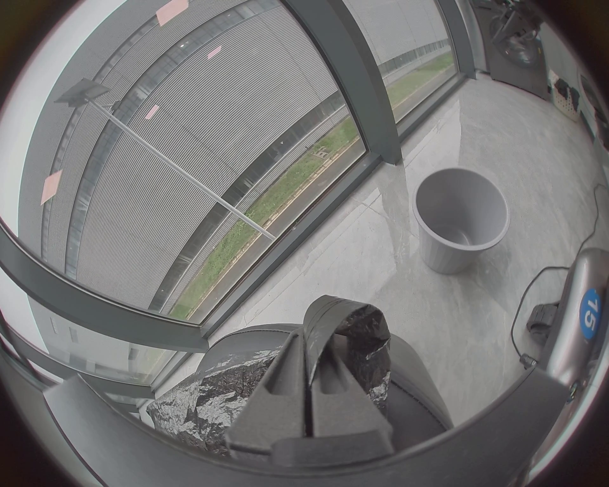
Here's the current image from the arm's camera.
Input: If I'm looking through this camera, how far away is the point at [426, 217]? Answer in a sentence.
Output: Its depth is about 0.405 m.
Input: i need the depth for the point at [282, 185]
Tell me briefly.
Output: Estimated at 0.647 m.
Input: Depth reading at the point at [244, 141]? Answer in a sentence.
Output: It's 0.474 m away.
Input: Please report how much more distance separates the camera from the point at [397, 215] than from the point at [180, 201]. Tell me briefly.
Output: Something like 0.117 m.
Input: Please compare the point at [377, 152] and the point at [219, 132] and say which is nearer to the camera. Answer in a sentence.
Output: That's the point at [219, 132].
